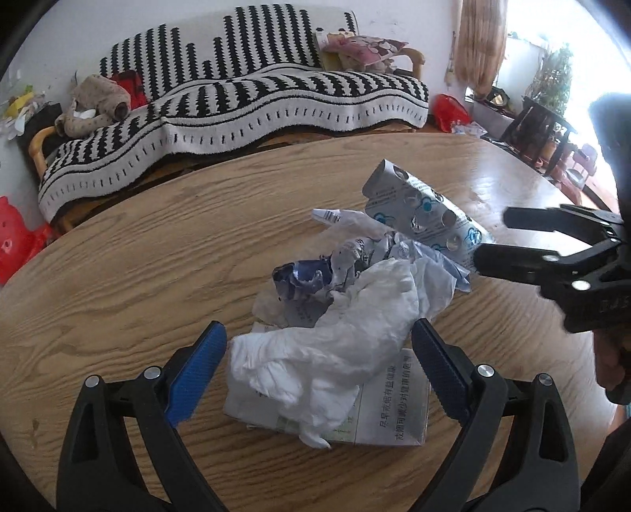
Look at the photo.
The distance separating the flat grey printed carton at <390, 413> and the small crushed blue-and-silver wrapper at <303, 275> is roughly 8.5 centimeters.
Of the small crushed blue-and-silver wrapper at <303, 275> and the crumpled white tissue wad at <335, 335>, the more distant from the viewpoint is the small crushed blue-and-silver wrapper.
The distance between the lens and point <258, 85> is 63.2 centimeters.
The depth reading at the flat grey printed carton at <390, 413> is 9.7 centimeters.
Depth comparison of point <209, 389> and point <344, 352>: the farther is point <209, 389>.
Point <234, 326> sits 14.5 centimeters from the camera.
